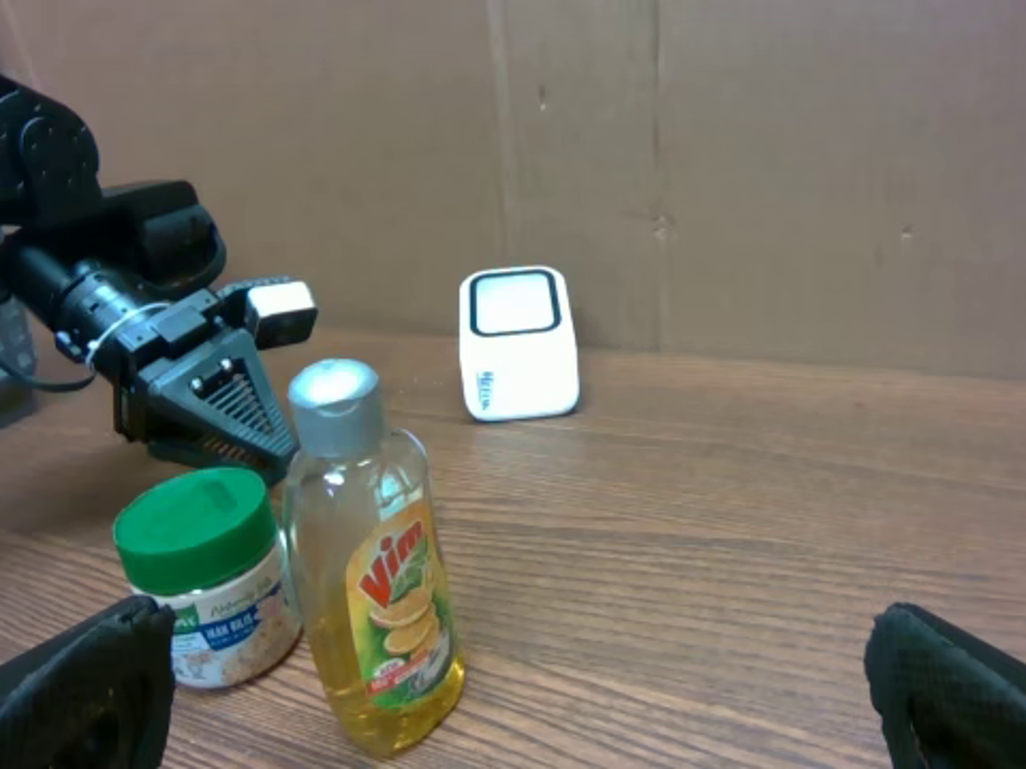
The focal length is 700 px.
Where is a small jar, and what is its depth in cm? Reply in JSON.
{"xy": [195, 532], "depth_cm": 29.9}
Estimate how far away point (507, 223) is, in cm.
65.5
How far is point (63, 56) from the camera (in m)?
0.81
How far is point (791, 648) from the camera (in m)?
0.32
